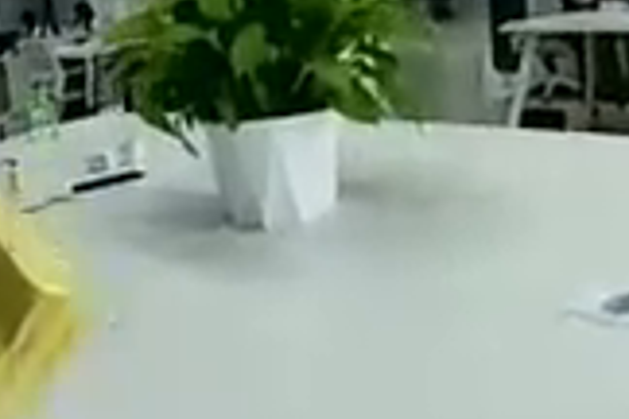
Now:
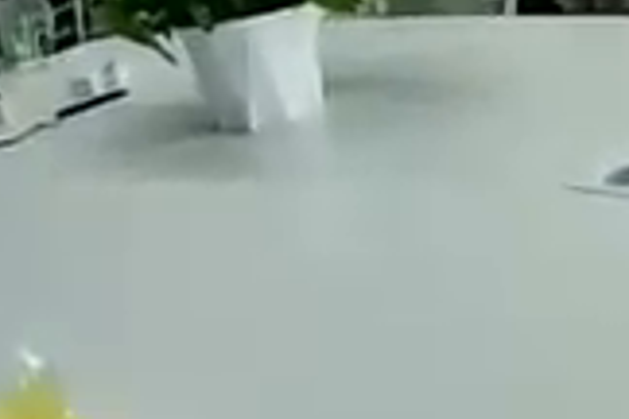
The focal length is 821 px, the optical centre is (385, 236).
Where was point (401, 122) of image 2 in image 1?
[411, 233]
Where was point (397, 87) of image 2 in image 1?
[409, 196]
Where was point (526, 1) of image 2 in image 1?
[531, 105]
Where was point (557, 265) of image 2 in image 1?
[555, 389]
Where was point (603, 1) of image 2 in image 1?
[608, 109]
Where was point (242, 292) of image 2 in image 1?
[256, 392]
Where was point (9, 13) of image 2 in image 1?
[21, 71]
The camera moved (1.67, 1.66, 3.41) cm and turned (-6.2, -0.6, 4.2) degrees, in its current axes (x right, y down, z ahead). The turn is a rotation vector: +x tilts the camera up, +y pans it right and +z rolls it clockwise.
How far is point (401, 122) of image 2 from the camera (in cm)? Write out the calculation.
Same point in image 1: (411, 233)
Lens distortion: small
Corrected for the turn = (411, 233) rotated by (6.2, 0.6, -4.2) degrees = (416, 142)
Shift in y = 142 - 122 = 20 px
Pixels from centre = 142 - 236 = -94 px
Depth = (focal length × move down - pixels from centre × move ahead) / shift = (821 × 1.66 - (-94) × 3.41) / 20 = (1362.86 - (-320.54)) / 20 = 1683.4 / 20 = 84.2 cm
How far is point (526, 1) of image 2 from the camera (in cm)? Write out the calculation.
Same point in image 1: (531, 105)
Lens distortion: too large to triangulate
Depth by eye ≈ 400.4 cm
